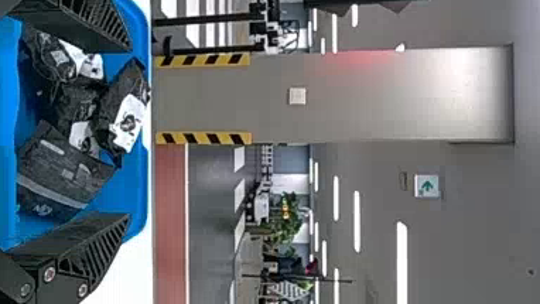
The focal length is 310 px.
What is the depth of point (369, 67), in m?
2.310
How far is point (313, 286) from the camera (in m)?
8.899
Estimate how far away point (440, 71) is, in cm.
224.0
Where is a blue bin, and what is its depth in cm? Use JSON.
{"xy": [12, 226], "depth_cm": 23.7}
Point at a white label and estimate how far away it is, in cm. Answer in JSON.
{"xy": [125, 129], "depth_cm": 39.3}
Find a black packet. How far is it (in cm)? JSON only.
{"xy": [62, 177], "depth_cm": 31.3}
